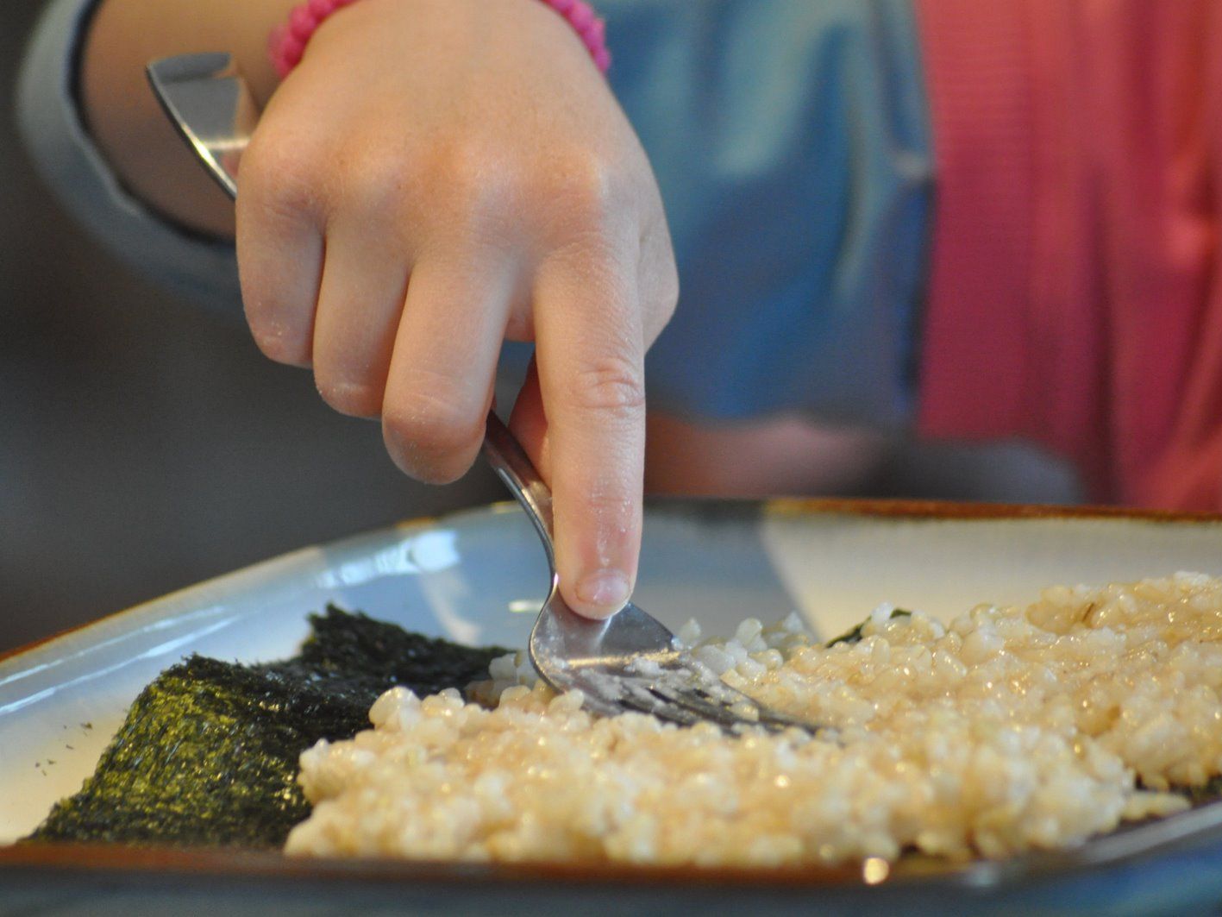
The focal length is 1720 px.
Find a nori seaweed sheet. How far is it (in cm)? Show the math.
Position in the image: (246, 735)
Edges: (27, 838), (494, 648)
Size in pixels = sqrt((494 - 27)**2 + (838 - 648)**2) = 504 px
Physical size ~ 8.2 cm
Depth = focal length * physical size / size in pixels = 1720 * 8.2 / 504 = 28.0 cm
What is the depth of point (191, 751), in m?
0.275
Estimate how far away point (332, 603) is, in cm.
34.1
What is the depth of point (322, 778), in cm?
25.9
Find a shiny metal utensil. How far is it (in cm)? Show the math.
Position in the image: (556, 634)
Edges: (165, 59), (733, 728)
Size in pixels = sqrt((733 - 165)**2 + (728 - 59)**2) = 878 px
Physical size ~ 15.1 cm
Depth = focal length * physical size / size in pixels = 1720 * 15.1 / 878 = 29.6 cm
